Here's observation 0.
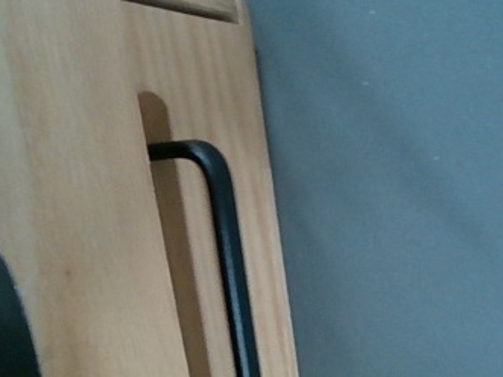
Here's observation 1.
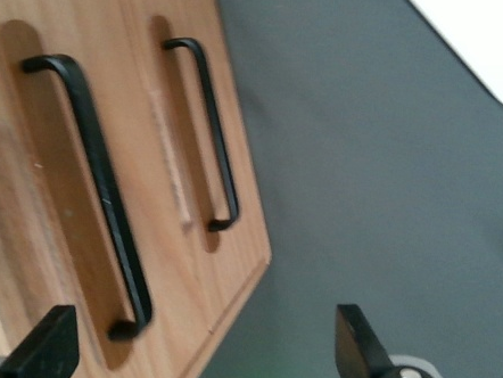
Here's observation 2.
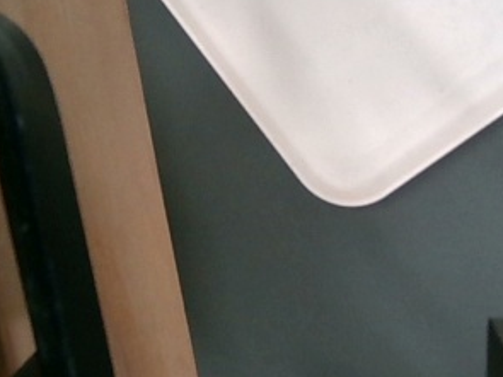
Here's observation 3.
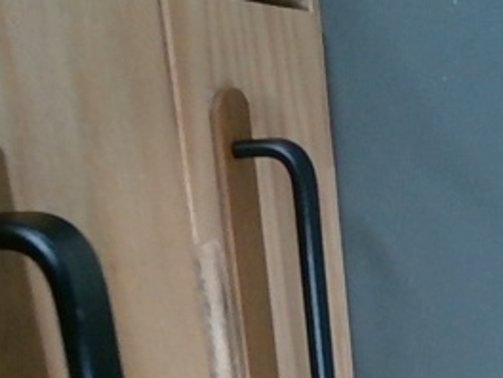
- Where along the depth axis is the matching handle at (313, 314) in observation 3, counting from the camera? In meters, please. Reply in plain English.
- The matching handle at (313, 314) in observation 3 sits about 0.306 m away.
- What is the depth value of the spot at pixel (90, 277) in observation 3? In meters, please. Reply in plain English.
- 0.171 m from the camera.
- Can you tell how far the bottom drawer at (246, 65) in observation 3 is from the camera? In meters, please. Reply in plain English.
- About 0.333 m from the camera.
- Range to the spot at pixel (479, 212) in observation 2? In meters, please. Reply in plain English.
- 0.361 m, roughly.
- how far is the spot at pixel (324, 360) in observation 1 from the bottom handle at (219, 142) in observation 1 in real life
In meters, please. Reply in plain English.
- It comes to 0.345 m.
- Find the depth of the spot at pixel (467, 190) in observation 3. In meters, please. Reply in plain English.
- The spot at pixel (467, 190) in observation 3 sits about 0.400 m away.
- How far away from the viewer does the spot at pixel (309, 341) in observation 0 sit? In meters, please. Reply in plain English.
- The spot at pixel (309, 341) in observation 0 sits about 0.386 m away.
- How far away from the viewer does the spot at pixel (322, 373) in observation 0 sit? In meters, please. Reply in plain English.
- 0.386 m, roughly.
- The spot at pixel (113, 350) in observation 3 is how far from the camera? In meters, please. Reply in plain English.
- Estimated at 0.174 m.
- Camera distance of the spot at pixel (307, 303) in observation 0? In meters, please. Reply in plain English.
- It's roughly 0.382 m from the lens.
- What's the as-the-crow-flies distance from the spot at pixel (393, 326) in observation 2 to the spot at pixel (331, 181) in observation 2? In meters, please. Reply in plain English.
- roughly 0.097 m
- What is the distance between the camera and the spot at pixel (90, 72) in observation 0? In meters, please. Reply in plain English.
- 0.200 m from the camera.
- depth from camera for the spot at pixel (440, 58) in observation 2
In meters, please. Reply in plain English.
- Approximately 0.341 m.
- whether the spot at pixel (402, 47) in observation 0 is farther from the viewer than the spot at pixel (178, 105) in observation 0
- Yes.
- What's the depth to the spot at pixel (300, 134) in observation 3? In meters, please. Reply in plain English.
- That's 0.383 m.
